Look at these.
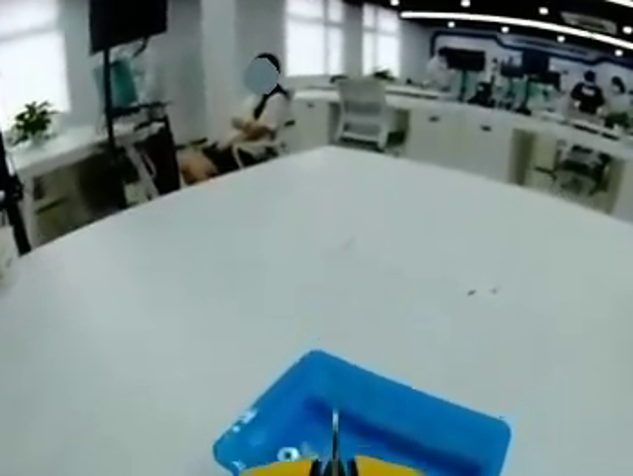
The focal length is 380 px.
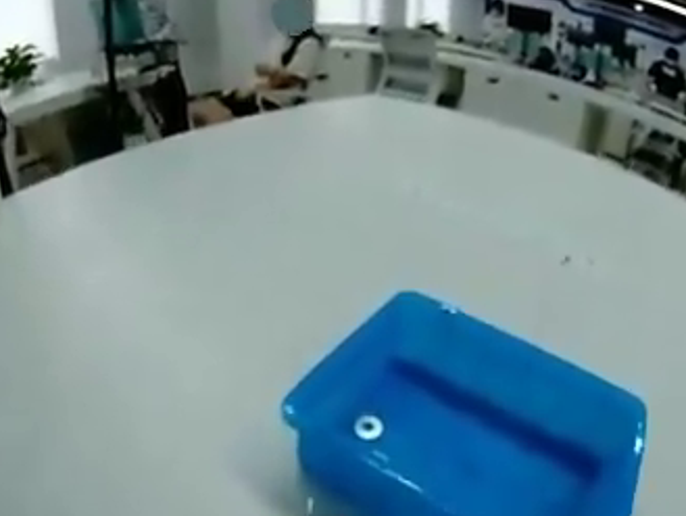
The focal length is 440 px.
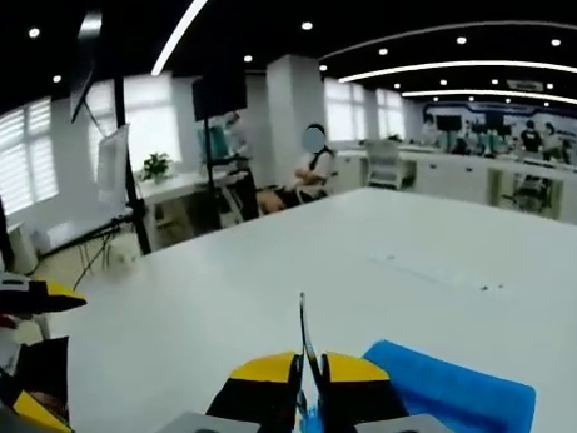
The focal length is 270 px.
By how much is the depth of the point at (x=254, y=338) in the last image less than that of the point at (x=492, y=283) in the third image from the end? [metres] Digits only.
0.15
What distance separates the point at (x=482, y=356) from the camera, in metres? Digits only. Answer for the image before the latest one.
0.25
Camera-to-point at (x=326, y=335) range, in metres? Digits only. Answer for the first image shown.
0.39
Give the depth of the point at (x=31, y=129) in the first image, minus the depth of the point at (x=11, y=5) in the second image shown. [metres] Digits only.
-0.41
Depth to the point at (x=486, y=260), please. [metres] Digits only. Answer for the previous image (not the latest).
0.42
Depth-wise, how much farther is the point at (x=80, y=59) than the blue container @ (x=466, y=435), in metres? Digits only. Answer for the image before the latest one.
3.18
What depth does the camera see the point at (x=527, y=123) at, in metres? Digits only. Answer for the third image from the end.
2.33
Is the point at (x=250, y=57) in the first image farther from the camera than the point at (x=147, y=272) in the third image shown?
yes
